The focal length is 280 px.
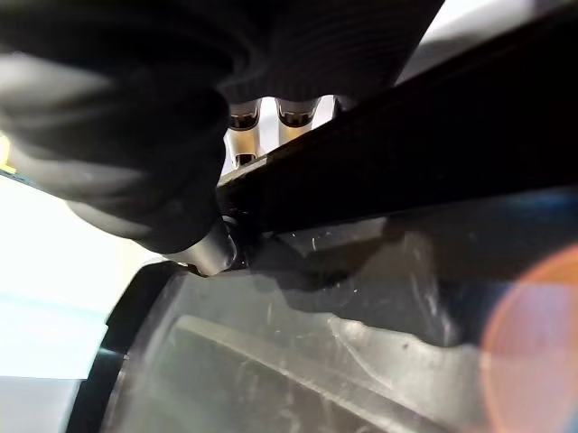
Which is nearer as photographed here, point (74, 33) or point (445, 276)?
point (74, 33)

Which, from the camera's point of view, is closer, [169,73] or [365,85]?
[169,73]

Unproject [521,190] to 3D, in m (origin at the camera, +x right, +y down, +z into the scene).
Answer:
(0.072, -0.012, 0.083)

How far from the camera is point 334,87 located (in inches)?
2.97

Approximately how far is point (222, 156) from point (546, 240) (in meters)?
0.087

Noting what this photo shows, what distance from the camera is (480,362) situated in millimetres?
76

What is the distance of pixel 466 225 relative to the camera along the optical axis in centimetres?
9.0

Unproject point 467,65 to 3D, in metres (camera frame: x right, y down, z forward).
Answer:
(0.044, -0.038, 0.065)

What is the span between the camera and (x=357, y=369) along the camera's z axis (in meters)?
0.098

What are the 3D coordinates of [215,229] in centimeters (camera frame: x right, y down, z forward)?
(-1.9, 0.0, 9.0)

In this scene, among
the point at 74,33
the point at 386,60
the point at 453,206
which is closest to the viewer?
the point at 74,33

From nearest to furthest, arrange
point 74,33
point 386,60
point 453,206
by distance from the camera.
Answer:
point 74,33 < point 386,60 < point 453,206

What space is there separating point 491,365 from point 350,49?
0.086m

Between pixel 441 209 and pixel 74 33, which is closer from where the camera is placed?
pixel 74 33

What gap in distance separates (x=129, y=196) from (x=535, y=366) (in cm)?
10.2

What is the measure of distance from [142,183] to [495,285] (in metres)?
0.093

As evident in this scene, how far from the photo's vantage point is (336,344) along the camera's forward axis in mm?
105

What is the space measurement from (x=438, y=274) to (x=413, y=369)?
0.030 metres

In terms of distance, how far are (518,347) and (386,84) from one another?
7.6cm

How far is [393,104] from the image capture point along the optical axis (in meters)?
0.077

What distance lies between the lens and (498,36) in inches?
2.45

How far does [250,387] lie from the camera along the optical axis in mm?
127

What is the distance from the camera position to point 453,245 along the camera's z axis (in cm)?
9.0
